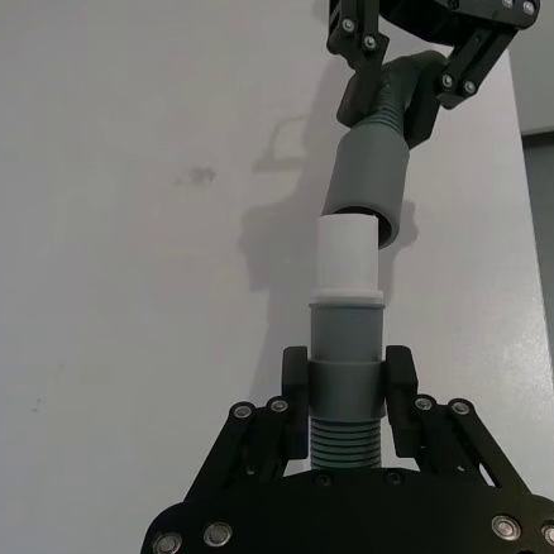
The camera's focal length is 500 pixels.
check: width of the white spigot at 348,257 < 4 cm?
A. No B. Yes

B.

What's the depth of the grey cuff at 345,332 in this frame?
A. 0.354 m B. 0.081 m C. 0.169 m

C.

